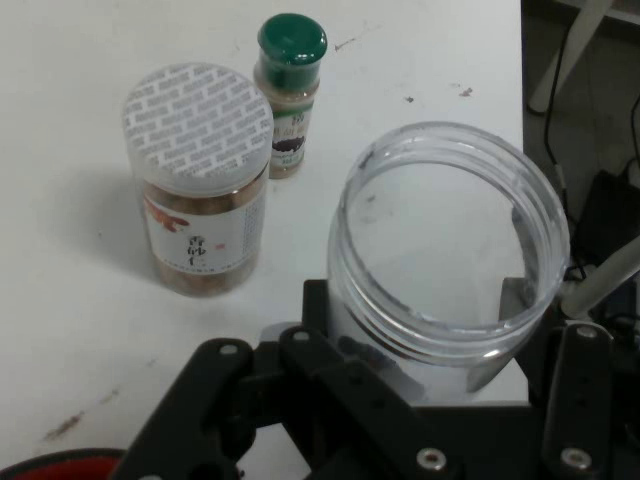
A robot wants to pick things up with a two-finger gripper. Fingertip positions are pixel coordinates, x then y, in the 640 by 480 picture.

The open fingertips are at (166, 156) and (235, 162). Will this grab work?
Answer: No

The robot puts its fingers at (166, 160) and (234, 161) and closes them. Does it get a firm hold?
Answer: No

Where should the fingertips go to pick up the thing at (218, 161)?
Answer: [[104, 161], [290, 159]]

